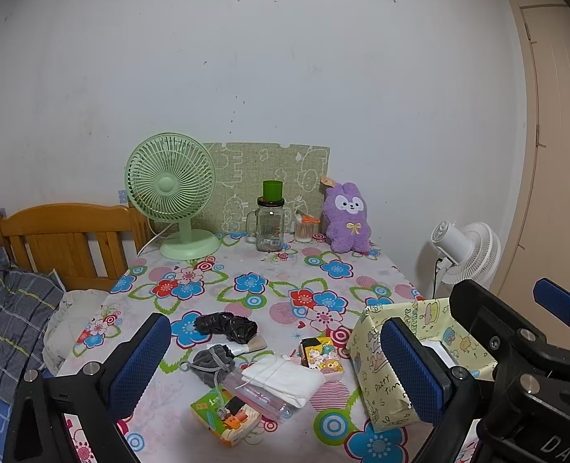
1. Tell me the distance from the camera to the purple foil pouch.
not found
2. I want the one farther from the camera, the spot at pixel column 269, row 25 or the spot at pixel column 119, row 359.
the spot at pixel column 269, row 25
3. How far away does the spot at pixel column 364, row 330 sit from the point where this was shot?
about 306 mm
4. how far apart the white cloth seen at column 282, row 379 and the spot at pixel column 101, row 272
about 869 mm
5. Locate the purple plush and estimate the distance from the camera (mm).
column 348, row 219, 697 mm
